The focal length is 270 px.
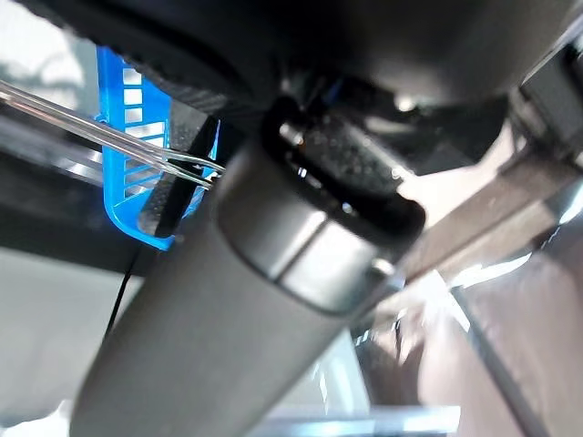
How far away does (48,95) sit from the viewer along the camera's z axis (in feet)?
1.71

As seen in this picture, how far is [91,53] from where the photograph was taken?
49.2 centimetres

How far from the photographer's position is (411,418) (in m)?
0.62

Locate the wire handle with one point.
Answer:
[118, 142]
